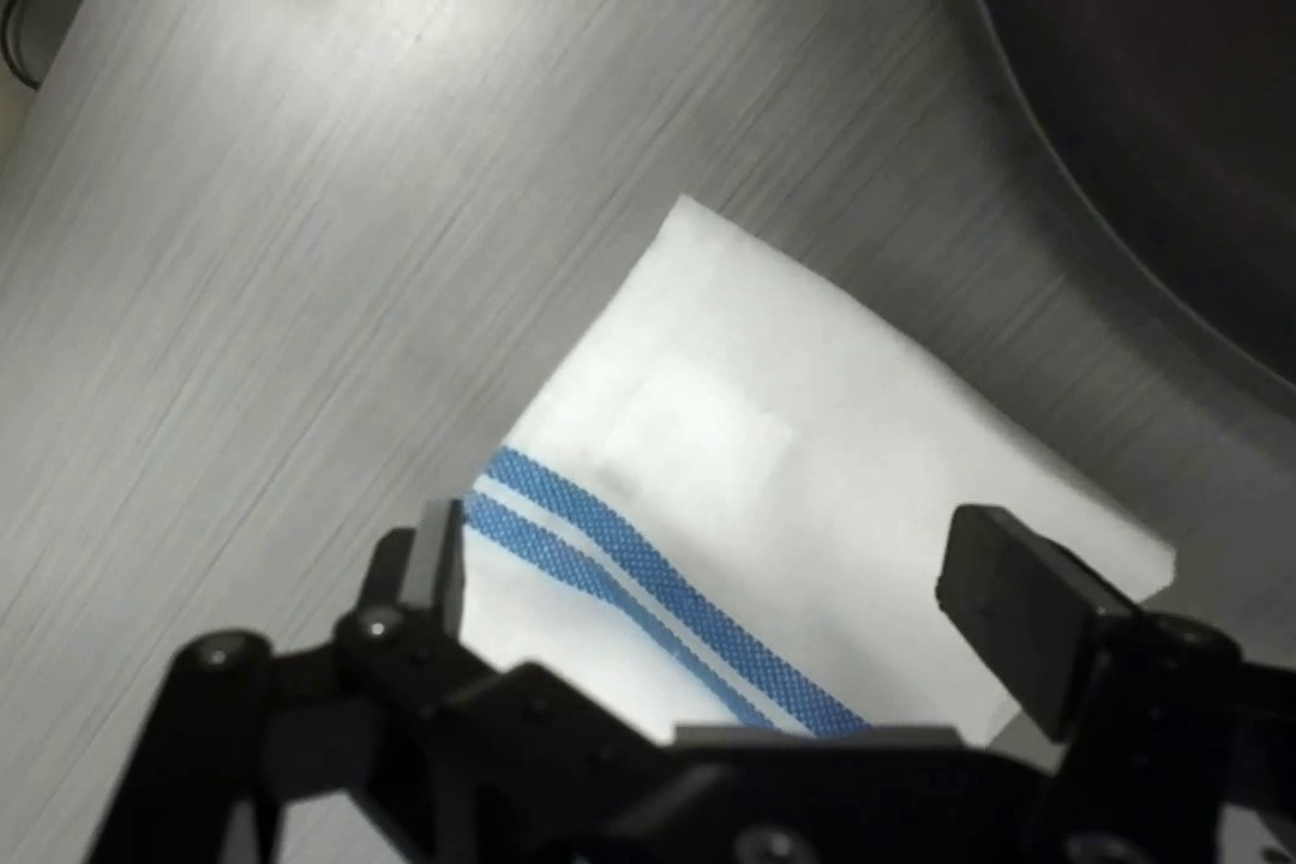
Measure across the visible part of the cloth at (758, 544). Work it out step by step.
Real size ≈ 14.5 cm
Edges: (543, 386), (1006, 725)
Apparent size = √((1006 − 543)² + (725 − 386)²) = 574 px
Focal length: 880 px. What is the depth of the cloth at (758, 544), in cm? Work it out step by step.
Distance = focal length × real size ÷ apparent size = 880 × 14.5 ÷ 574 = 22.2 cm
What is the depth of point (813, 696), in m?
0.228
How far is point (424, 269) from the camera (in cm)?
23.3
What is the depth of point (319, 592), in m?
0.265
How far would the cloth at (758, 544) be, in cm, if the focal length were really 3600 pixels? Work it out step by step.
Distance = focal length × real size ÷ apparent size = 3600 × 14.5 ÷ 574 = 90.9 cm
